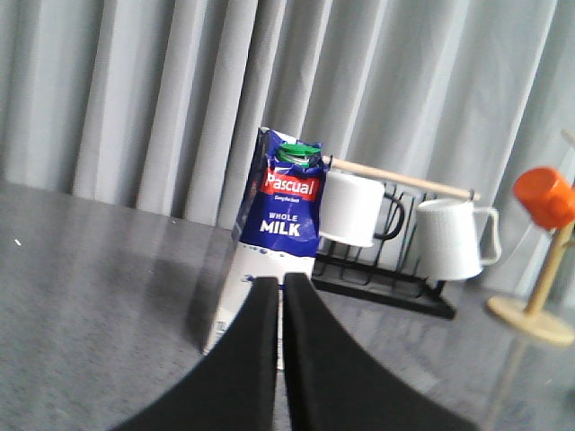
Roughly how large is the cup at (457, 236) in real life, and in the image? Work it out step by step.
Actual span ≈ 10.8 cm
Edges: (455, 199), (461, 278)
Span in pixels = √((461 - 455)² + (278 - 199)²) = 79 px
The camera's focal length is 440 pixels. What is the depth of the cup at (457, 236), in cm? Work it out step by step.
Depth = focal length · actual span / span in pixels = 440 · 10.8 / 79 = 60.2 cm
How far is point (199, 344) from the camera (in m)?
0.39
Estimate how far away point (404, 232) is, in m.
0.64
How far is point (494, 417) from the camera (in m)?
0.41
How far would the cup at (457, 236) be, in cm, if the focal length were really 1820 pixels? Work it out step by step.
Depth = focal length · actual span / span in pixels = 1820 · 10.8 / 79 = 248.8 cm
